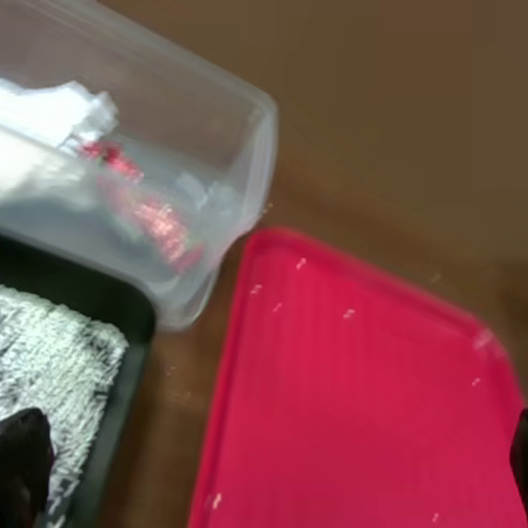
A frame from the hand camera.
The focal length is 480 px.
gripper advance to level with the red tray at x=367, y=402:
0.217 metres
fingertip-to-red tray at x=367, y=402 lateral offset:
right: 0.064 metres
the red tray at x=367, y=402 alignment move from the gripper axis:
right: 0.064 metres; down: 0.189 metres
